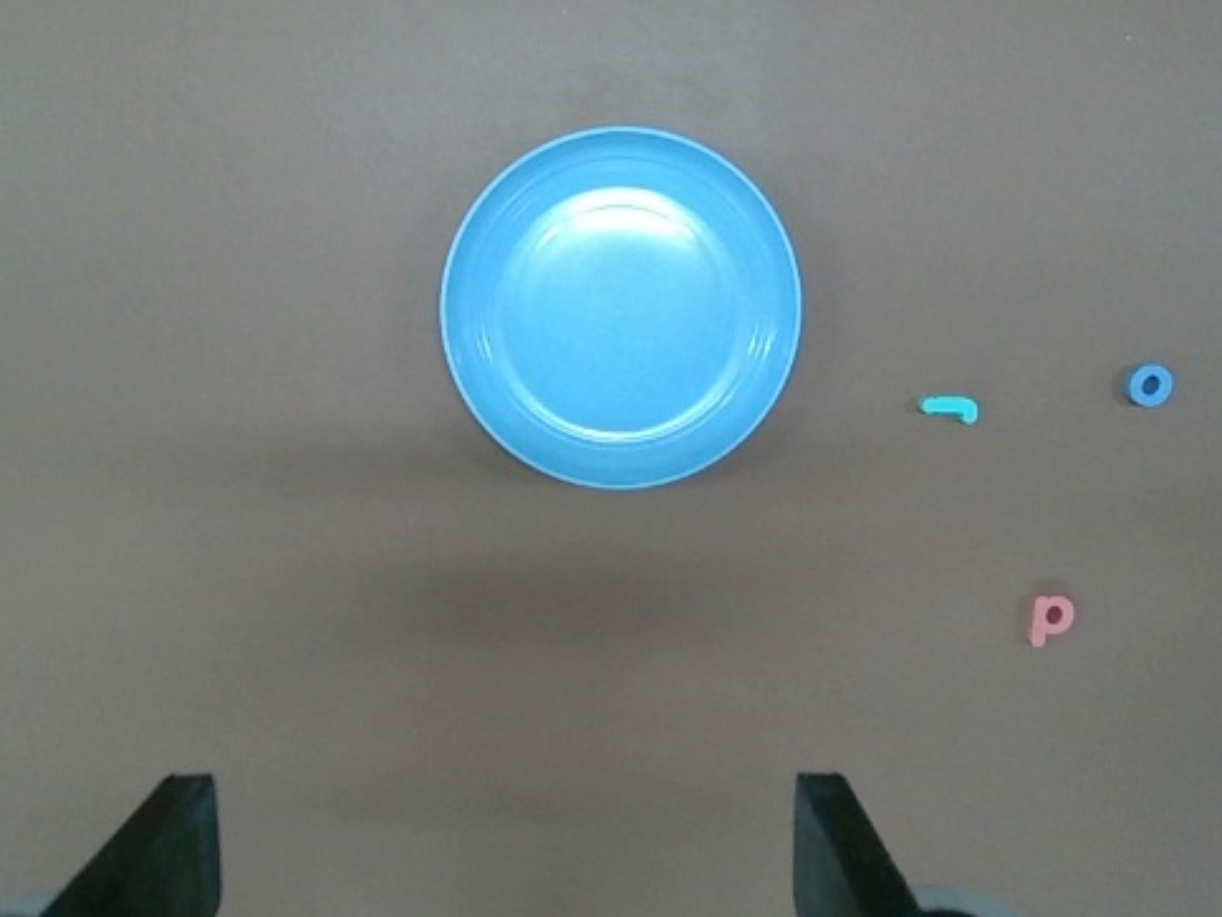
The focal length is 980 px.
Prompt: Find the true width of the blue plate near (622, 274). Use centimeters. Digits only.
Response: 19.7

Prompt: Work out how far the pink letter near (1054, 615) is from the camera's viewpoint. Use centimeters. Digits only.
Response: 59.3

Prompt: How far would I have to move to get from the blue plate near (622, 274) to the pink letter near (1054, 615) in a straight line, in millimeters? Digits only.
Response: 336

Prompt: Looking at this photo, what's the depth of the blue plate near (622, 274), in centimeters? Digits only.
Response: 54.6

